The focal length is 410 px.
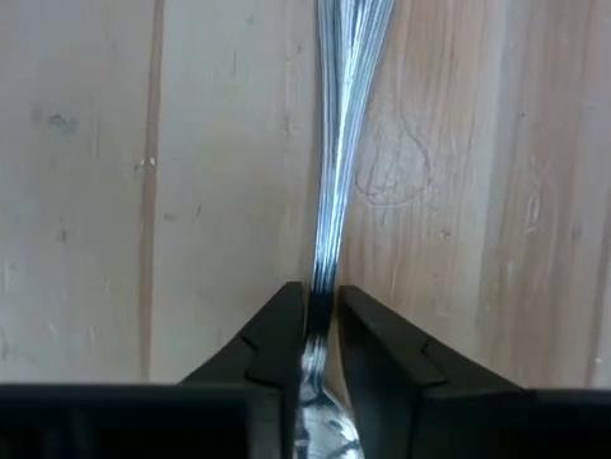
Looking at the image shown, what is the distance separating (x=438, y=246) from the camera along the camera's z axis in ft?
0.35

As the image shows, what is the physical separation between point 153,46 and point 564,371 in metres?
0.13

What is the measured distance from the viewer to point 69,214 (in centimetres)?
9.9

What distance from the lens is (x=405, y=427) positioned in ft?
0.21

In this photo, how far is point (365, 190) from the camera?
104 mm

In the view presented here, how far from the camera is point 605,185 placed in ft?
0.35

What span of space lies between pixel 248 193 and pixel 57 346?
0.205 feet

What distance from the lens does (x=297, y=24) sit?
9.9 cm

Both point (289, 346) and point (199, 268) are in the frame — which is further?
point (199, 268)

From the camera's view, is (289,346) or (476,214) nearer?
(289,346)

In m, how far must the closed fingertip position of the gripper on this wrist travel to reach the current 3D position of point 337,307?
0.01

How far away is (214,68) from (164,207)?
3.6 centimetres

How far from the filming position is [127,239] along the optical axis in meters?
0.10

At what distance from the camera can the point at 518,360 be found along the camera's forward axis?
11.1cm

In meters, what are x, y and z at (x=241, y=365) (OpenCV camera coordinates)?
(-0.010, 0.021, 0.063)

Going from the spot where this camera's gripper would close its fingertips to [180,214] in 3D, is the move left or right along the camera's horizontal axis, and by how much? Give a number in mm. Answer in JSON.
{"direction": "left", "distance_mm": 36}

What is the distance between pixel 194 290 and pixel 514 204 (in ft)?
0.27

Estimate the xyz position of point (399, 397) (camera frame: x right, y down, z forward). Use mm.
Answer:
(15, 26, 65)

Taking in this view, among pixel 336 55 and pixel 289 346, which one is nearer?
pixel 289 346

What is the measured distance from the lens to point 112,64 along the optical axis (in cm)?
9.6

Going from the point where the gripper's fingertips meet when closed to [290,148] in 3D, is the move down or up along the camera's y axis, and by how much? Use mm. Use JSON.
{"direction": "up", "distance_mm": 39}

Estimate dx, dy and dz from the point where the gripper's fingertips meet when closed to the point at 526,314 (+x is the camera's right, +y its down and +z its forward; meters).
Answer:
(0.052, 0.003, 0.000)

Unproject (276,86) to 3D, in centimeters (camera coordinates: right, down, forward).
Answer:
(-0.7, -3.4, 10.0)

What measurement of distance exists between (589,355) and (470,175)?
5.8 cm
